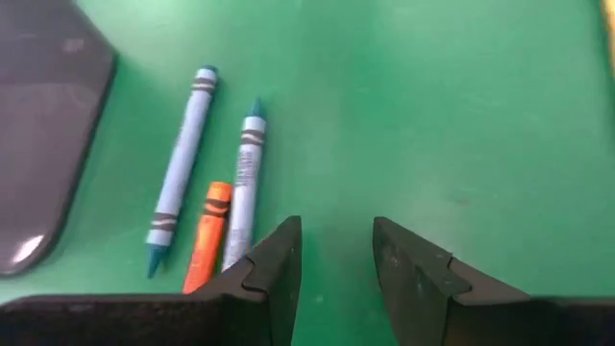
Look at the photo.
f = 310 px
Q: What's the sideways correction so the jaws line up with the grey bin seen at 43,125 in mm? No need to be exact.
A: left 115 millimetres
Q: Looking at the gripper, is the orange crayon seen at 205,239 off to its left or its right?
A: left
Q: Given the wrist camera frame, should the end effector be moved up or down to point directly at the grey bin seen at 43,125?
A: up
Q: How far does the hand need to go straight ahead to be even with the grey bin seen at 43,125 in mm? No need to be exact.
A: 23 millimetres
